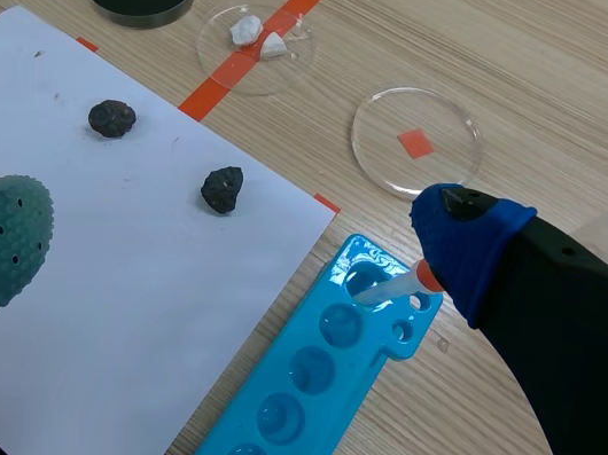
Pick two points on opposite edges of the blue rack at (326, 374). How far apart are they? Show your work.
Actual span ≈ 5.0 cm
Opposite edges: (271, 346), (358, 407)
Span in the image = sqrt((358 - 271)^2 + (407 - 346)^2) = 106 px
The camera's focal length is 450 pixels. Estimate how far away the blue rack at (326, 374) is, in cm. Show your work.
Depth = focal length * actual span / span in the image = 450 * 5.0 / 106 = 21.2 cm
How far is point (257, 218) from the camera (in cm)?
28.0
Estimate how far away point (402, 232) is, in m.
0.283
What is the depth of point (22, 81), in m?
0.313
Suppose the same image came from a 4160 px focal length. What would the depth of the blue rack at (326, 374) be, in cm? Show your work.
Depth = focal length * actual span / span in the image = 4160 * 5.0 / 106 = 196.2 cm
